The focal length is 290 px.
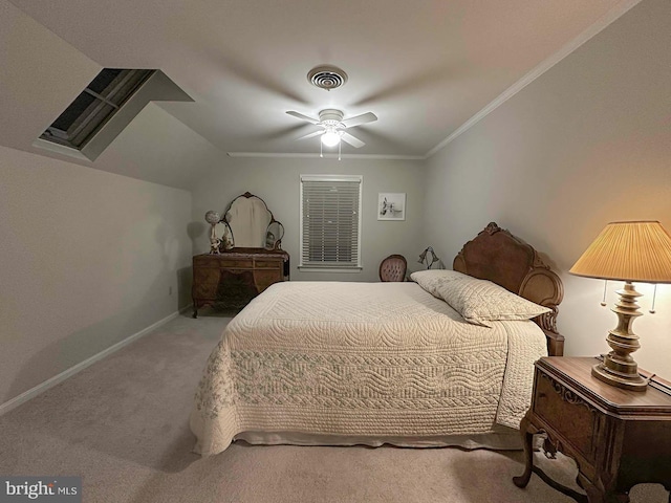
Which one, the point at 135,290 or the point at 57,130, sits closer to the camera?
the point at 57,130

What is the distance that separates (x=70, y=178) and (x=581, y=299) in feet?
13.0

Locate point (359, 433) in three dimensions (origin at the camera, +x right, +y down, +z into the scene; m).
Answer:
(0.14, 1.07, 1.69)

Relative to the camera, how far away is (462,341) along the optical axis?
1.66 metres

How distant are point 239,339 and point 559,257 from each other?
6.77ft

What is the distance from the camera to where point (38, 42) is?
1655mm

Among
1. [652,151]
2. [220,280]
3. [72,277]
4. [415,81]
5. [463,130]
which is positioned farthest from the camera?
[220,280]

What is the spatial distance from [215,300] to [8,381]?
2.11 m

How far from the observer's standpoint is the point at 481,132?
2.77 m

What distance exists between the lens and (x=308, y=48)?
1.78m

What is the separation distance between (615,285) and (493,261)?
891 millimetres

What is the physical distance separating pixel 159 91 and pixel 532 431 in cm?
357

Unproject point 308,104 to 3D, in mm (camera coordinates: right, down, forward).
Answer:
(-238, -1311, 2564)

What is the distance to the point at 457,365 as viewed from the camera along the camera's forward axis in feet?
5.43

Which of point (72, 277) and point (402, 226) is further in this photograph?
point (402, 226)

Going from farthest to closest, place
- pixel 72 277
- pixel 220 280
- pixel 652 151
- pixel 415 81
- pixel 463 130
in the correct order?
pixel 220 280, pixel 463 130, pixel 72 277, pixel 415 81, pixel 652 151

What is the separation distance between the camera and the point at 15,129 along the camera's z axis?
1.94m

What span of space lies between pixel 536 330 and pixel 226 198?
4.24 metres

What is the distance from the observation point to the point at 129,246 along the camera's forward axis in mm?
3248

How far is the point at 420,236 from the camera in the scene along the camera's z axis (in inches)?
180

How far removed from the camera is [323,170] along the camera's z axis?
14.7 feet

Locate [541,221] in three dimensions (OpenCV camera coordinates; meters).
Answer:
(1.44, -0.21, 2.01)

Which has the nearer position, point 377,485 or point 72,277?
point 377,485
